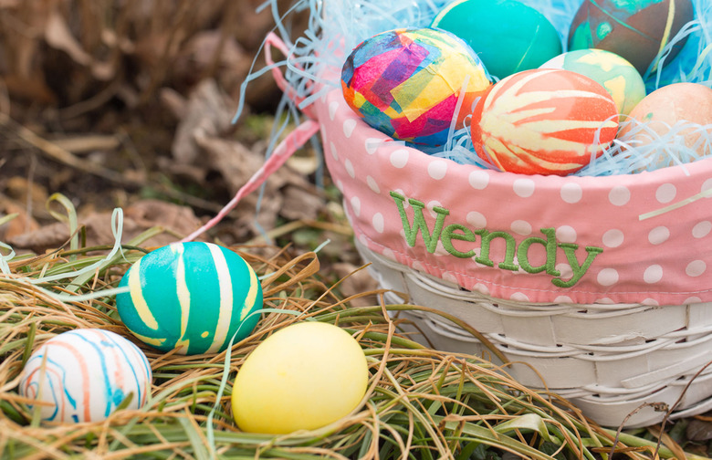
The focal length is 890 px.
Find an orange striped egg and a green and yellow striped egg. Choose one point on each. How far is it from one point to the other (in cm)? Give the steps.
Orange striped egg: pixel (544, 121), depth ≈ 33.4 cm
Green and yellow striped egg: pixel (191, 298), depth ≈ 34.6 cm
Difference in the image plane ≈ 15.0 cm
Depth difference = 34.6 - 33.4 = 1.2 cm
Total distance = sqrt(difference in the image plane^2 + depth difference^2) = sqrt(15.0^2 + 1.2^2) = 15.0 cm
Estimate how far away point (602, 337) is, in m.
0.347
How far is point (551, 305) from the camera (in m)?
0.346
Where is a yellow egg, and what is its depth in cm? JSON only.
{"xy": [299, 380], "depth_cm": 31.2}
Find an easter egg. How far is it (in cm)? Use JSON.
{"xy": [413, 83], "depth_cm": 36.3}
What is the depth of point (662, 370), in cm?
35.5
